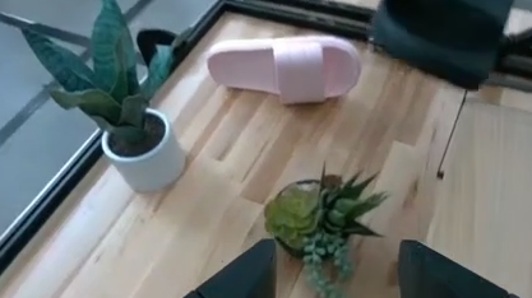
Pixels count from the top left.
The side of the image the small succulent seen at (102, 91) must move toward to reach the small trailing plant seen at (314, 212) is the right.
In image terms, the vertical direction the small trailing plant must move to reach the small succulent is up.
